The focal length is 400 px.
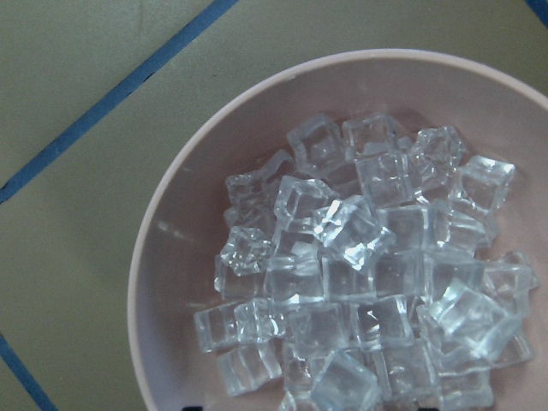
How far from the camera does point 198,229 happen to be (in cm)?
19.7

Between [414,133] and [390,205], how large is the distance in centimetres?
3.9

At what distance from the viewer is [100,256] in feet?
0.86

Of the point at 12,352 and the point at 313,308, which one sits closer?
the point at 313,308

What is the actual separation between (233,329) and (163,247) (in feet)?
0.19

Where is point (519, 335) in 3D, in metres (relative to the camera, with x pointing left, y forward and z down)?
(-0.119, 0.192, 0.064)

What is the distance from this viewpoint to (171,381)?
172 millimetres

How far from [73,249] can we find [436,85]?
0.24m

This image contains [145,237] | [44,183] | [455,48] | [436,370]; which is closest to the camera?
[145,237]

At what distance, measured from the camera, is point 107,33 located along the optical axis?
0.26 m

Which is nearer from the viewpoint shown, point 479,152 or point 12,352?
point 479,152

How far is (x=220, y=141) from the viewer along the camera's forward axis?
0.17 meters

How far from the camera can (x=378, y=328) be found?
185 millimetres

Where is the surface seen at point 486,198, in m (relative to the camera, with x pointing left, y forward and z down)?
(-0.100, 0.187, -0.003)

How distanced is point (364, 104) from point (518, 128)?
6.5 cm

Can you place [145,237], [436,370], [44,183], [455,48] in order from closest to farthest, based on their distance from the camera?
[145,237] < [436,370] < [455,48] < [44,183]

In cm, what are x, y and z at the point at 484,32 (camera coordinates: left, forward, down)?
(-12.6, 23.8, -10.3)

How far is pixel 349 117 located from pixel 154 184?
0.441 ft

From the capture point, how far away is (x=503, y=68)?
0.24m

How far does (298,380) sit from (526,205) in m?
0.14

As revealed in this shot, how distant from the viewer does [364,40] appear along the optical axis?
9.61 inches

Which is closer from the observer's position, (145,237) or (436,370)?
(145,237)

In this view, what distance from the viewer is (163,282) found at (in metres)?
0.18
